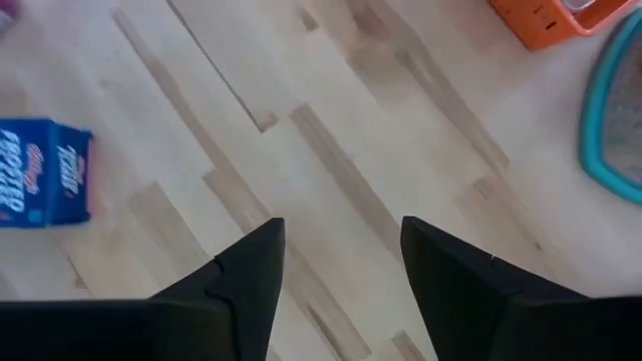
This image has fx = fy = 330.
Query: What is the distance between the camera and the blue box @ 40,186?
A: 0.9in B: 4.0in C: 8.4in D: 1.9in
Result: C
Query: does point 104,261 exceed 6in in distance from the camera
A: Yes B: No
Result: A
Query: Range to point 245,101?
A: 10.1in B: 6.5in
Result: A
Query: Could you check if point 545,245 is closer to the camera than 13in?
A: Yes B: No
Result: A
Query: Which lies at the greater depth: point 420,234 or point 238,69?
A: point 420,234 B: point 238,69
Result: B
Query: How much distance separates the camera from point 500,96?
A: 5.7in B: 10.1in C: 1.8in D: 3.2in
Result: B
